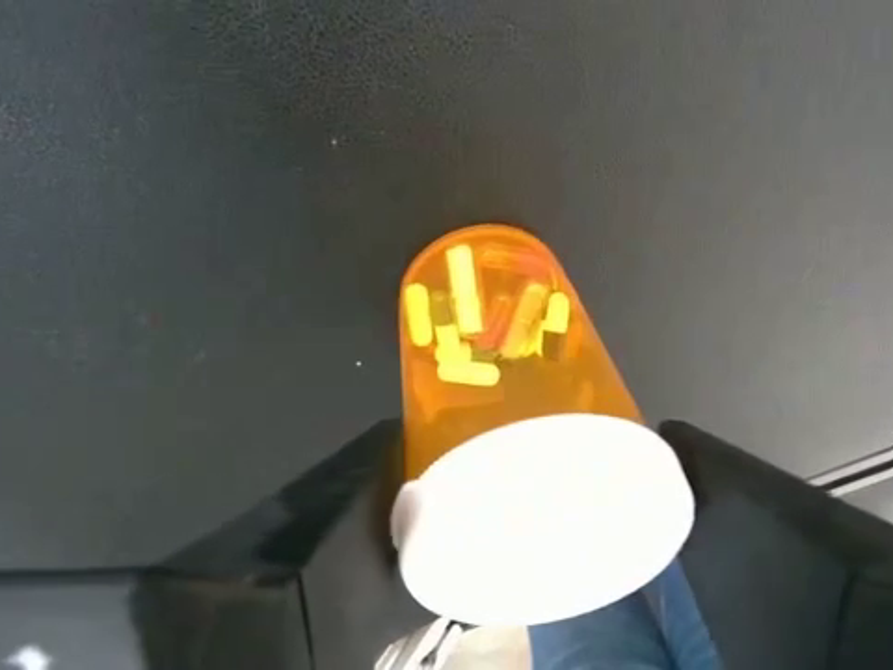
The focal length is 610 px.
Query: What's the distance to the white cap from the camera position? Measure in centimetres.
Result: 8.1
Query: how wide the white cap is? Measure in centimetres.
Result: 4.0
